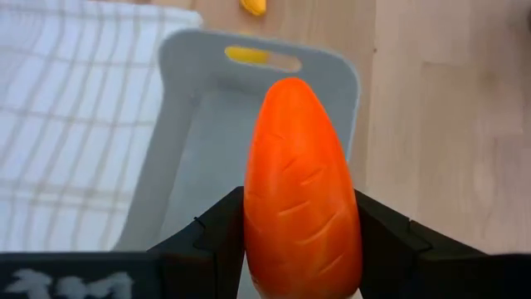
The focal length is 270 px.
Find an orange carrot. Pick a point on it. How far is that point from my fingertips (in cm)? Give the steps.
Where the fingertips would meet: at (292, 195), depth ~ 10.9 cm
Orange carrot: at (301, 220), depth ~ 7.9 cm
Forward = object depth - fingertip depth = 7.9 - 10.9 = -3.0 cm
Right of the fingertips ~ 0.0 cm
Down from the fingertips ~ 0.2 cm
Distance = sqrt(forward**2 + right**2 + down**2) = sqrt((-3.0)**2 + 0.0**2 + 0.2**2) = 3.0 cm
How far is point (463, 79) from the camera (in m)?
0.263
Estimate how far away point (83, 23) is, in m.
0.283
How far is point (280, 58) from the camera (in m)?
0.266
